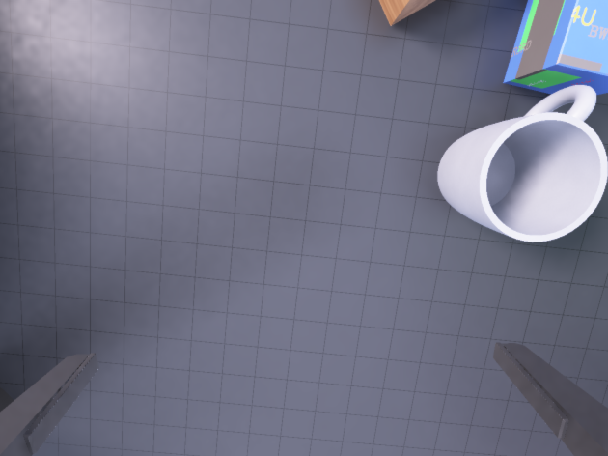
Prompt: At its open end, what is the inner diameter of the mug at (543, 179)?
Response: roughly 2.5 inches

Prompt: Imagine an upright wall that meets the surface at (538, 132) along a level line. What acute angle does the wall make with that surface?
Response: roughly 2 deg

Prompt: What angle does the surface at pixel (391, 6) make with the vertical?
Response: roughly 0 deg

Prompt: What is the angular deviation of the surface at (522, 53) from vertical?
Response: roughly 0 deg

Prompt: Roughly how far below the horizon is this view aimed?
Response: roughly 79 deg

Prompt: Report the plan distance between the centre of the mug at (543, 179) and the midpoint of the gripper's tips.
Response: roughly 5.6 inches

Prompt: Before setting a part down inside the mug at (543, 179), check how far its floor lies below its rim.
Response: roughly 2.9 inches

